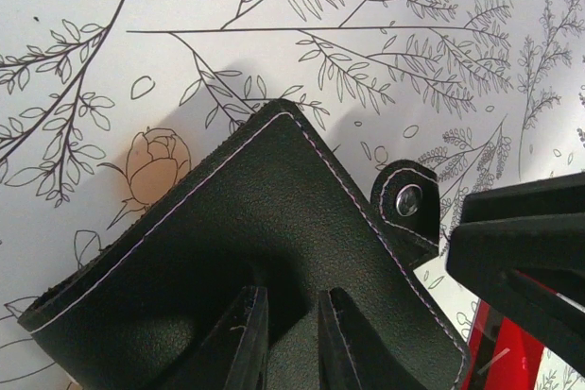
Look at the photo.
how far forward must the claw go to be level with the black stitched-leather card holder seen at (x=266, y=220)
I need it in millimetres.
9 mm
Sideways, where's the black stitched-leather card holder seen at (x=266, y=220) compared to the fingertips? I need it in millimetres.
7 mm to the left
